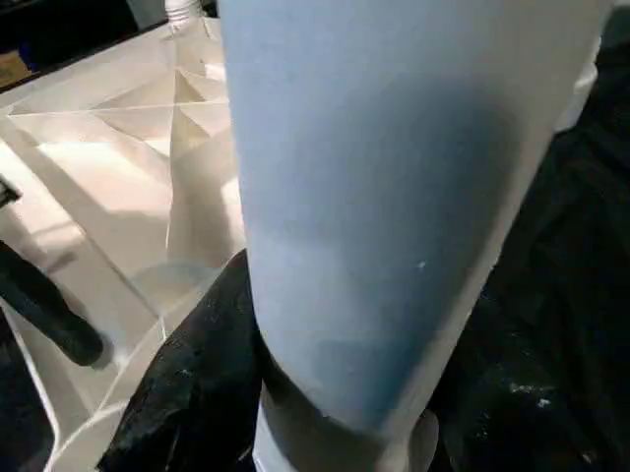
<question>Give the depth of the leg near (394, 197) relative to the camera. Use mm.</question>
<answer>It's 46 mm away.</answer>
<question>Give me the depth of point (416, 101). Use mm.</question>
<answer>The depth is 40 mm.</answer>
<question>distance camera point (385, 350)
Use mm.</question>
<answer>That's 61 mm.</answer>
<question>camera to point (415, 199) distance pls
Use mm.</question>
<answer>46 mm.</answer>
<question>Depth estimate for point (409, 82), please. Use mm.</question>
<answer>Approximately 39 mm.</answer>
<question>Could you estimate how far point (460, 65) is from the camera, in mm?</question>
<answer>Approximately 38 mm.</answer>
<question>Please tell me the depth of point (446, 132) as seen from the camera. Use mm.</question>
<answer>Somewhere near 42 mm.</answer>
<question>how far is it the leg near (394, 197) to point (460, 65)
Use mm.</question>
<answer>About 16 mm, straight-line.</answer>
